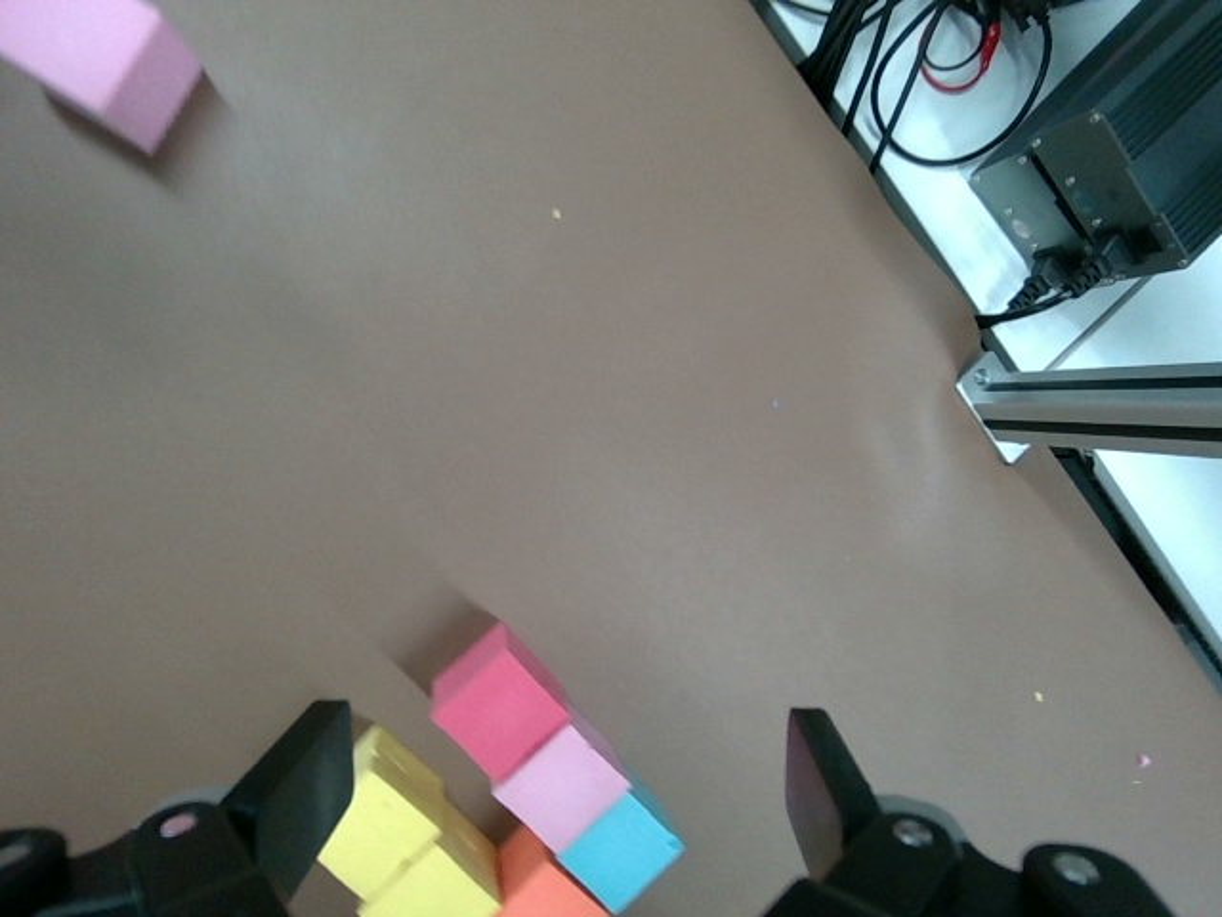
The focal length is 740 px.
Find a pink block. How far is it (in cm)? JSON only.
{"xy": [569, 782], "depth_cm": 44.7}
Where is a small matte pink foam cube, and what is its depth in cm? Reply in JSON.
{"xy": [499, 702], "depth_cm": 43.7}
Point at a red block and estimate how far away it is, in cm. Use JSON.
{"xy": [537, 889], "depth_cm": 45.1}
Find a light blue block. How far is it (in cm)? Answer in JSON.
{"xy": [631, 845], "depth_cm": 46.1}
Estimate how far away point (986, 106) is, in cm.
54.2
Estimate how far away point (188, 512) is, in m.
0.447
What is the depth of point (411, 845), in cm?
43.1
